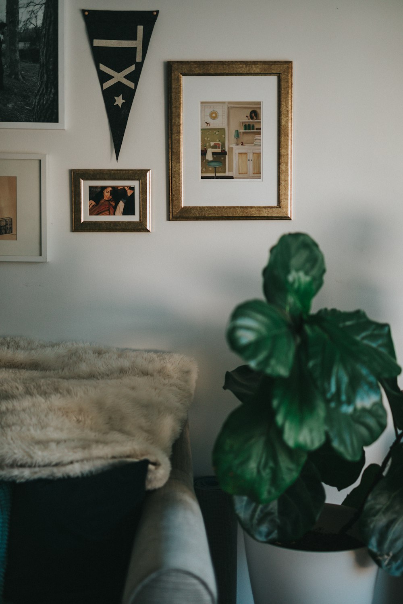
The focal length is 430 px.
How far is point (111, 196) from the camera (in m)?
1.556
